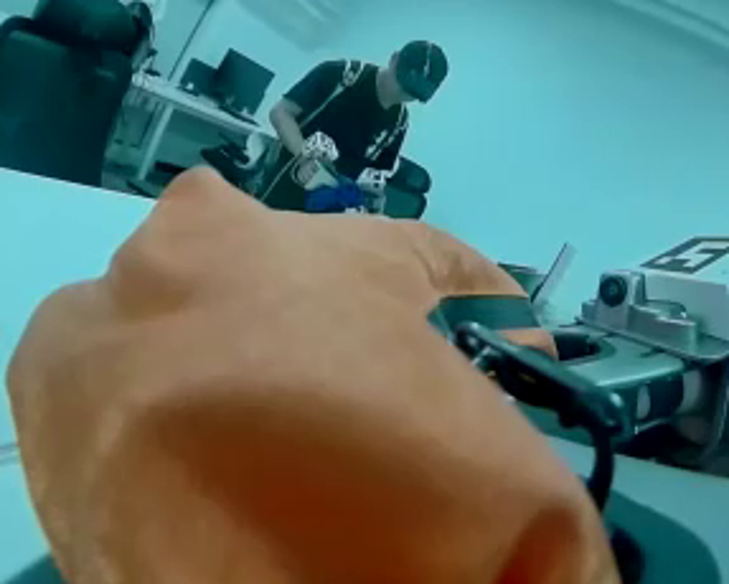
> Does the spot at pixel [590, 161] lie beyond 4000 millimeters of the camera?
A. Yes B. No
B. No
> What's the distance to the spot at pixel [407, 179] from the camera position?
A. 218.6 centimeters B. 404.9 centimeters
A. 218.6 centimeters
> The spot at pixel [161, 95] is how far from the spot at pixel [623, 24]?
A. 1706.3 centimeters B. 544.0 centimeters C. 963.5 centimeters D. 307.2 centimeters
D. 307.2 centimeters
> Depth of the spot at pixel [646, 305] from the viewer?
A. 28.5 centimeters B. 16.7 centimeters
B. 16.7 centimeters
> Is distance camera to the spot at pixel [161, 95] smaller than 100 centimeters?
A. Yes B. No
B. No
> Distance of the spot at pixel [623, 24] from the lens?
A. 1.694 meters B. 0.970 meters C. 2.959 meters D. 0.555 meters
A. 1.694 meters
